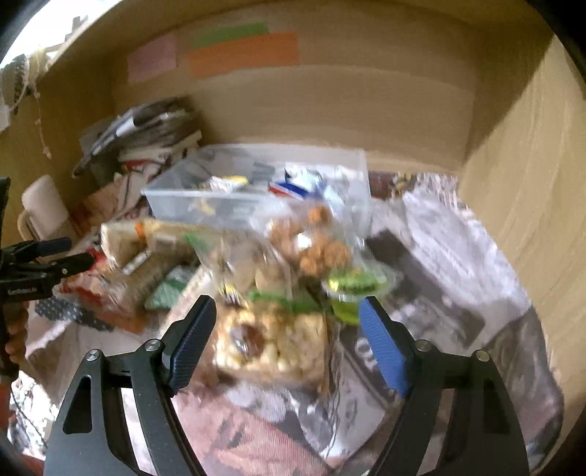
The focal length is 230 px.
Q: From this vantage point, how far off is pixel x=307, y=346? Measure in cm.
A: roughly 12.9 cm
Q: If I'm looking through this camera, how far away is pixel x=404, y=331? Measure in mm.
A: roughly 78 mm
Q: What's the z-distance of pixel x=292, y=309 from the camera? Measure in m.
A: roughly 0.142 m
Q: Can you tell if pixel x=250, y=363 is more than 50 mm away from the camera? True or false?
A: true
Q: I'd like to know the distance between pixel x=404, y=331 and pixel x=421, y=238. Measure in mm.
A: roughly 214 mm
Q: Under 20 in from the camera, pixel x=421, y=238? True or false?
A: true
